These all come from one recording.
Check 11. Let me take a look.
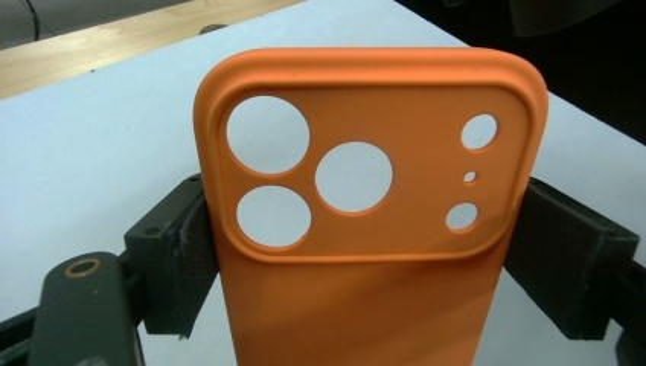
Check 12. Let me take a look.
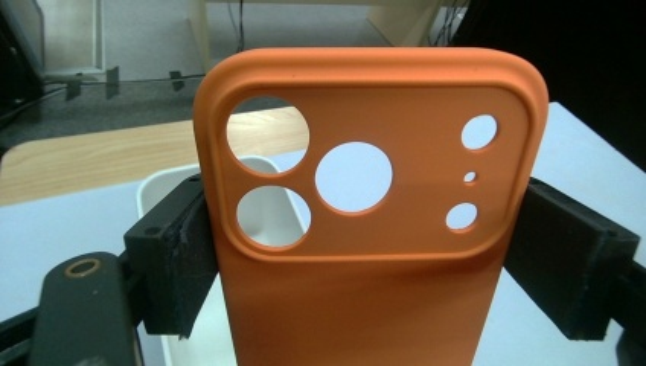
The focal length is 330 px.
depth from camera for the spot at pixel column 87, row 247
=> 28.5 cm
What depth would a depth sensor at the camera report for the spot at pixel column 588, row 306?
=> 6.8 cm
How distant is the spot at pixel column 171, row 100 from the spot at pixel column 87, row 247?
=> 128.1 cm
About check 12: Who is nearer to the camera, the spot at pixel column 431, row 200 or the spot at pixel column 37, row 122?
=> the spot at pixel column 431, row 200
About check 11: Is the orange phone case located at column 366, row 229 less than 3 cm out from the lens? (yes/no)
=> no
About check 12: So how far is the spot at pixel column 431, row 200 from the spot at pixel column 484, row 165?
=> 1.4 cm
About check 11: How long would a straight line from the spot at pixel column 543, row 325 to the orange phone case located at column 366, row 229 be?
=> 23.2 cm
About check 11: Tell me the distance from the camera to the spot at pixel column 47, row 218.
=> 21.9 cm
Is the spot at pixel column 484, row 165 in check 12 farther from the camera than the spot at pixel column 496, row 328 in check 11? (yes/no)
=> no
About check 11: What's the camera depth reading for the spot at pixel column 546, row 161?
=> 33.1 cm
